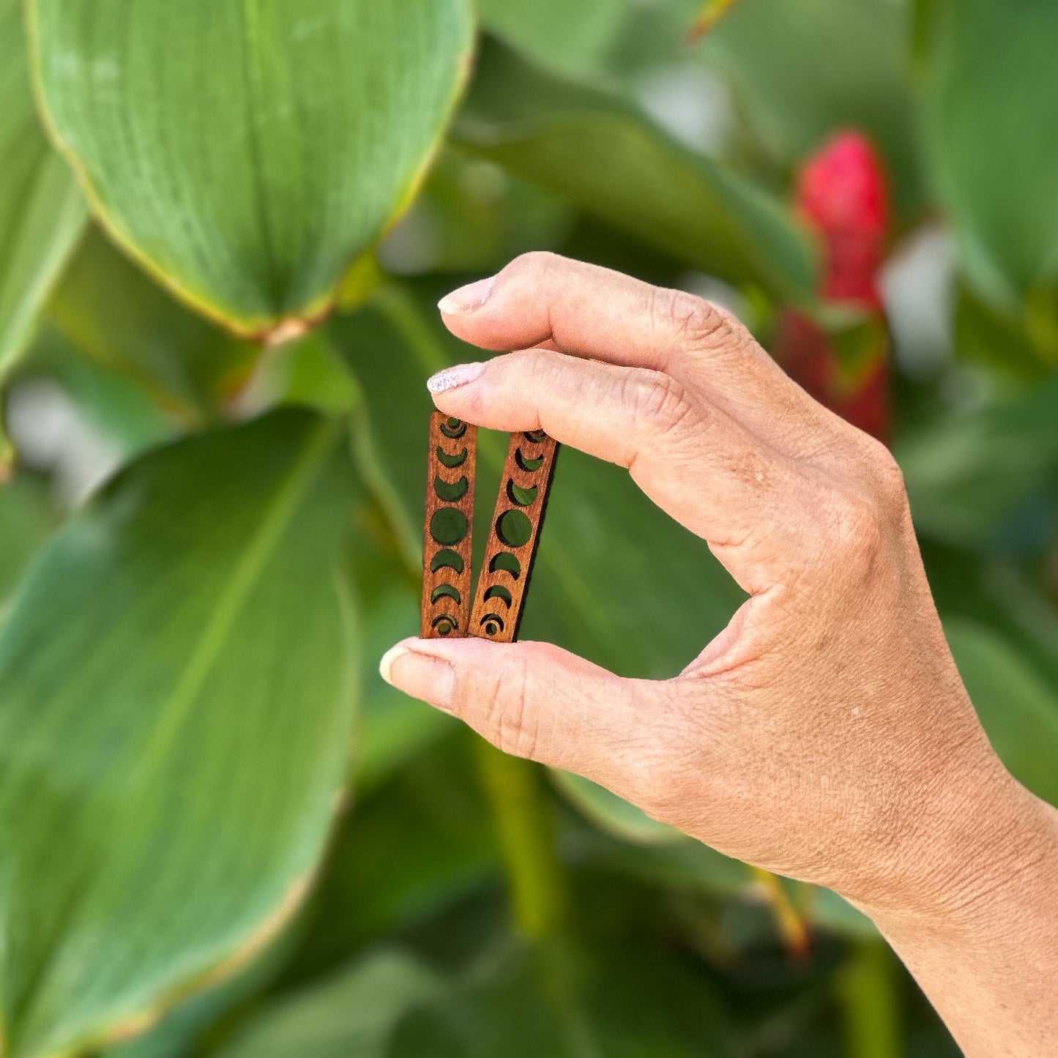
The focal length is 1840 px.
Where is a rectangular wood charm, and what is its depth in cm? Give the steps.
Position in the image: (447, 528)
Endpoints: (441, 636), (452, 420)
Apparent size = sqrt((452 - 441)^2 + (636 - 420)^2) = 216 px
Physical size: about 4.8 cm
Distance from the camera = focal length * physical size / apparent size = 1840 * 4.8 / 216 = 40.9 cm
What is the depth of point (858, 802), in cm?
39.1
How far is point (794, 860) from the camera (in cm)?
39.9
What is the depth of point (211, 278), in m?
0.456
